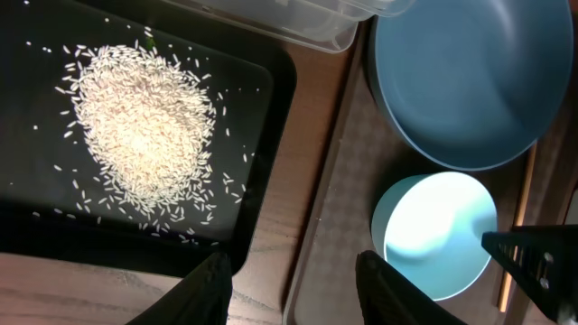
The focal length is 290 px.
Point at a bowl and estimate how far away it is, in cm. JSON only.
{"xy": [434, 213], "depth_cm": 30.2}
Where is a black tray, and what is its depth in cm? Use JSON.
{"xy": [249, 67], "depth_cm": 24.7}
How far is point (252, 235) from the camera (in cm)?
24.3
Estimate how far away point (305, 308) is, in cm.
29.0
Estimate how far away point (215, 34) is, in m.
0.222
